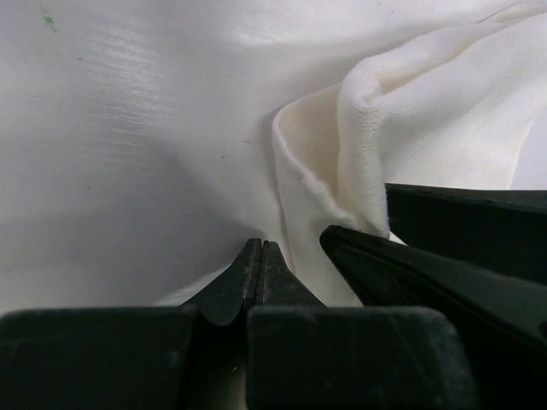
Query: How far is the point at 377,255 from where the picture was taken?
Result: about 0.108 m
Query: How much is the distance from the point at 344,142 to the point at 9,266?
Result: about 0.116 m
Query: Tell me the distance from the viewpoint to the point at 299,38.
Result: about 0.122 m
